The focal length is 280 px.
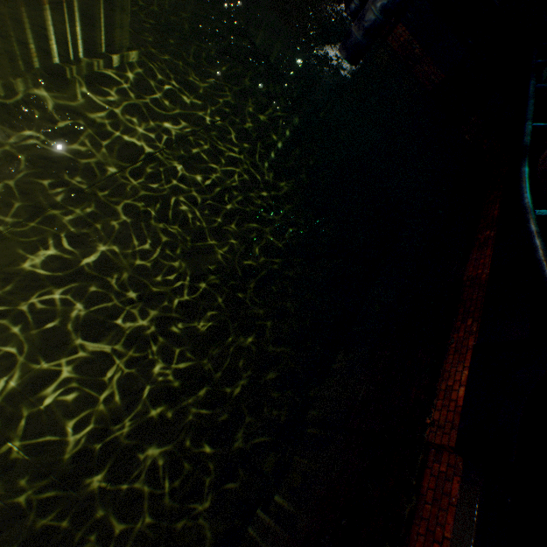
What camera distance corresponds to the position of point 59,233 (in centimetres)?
626

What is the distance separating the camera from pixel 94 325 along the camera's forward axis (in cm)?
610

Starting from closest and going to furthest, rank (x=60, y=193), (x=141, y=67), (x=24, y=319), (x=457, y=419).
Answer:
(x=457, y=419), (x=24, y=319), (x=60, y=193), (x=141, y=67)

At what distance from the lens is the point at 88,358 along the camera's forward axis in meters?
5.86

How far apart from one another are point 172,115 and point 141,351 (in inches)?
271

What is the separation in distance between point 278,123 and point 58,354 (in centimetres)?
983

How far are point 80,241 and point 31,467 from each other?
14.5 feet

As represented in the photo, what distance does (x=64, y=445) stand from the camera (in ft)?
16.8

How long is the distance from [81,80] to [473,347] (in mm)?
10156

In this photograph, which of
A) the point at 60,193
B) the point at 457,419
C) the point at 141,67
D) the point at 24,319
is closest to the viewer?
the point at 457,419

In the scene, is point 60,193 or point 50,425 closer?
point 50,425

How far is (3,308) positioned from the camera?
5491 millimetres

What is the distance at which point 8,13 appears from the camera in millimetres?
5164

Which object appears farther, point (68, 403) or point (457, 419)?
point (68, 403)

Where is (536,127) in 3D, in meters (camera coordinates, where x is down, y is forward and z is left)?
(-2.06, 3.92, -3.68)

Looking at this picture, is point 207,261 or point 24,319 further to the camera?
point 207,261

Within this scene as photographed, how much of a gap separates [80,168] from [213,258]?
3.80 metres

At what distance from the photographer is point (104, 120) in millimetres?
7231

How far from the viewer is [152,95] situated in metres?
8.12

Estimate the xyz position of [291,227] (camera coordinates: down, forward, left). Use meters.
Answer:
(-1.56, 9.57, -0.58)

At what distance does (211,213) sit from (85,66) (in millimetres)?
4545

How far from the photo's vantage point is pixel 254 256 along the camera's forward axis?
8.55m

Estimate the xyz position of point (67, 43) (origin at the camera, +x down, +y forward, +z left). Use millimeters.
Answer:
(-5219, 6346, 4668)
